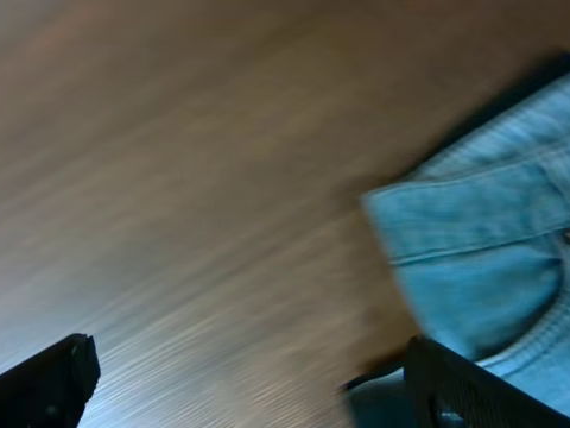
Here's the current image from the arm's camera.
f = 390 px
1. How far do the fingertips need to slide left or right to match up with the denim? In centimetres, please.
12.8 cm to the right
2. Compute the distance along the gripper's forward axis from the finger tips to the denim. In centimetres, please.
around 10.3 cm
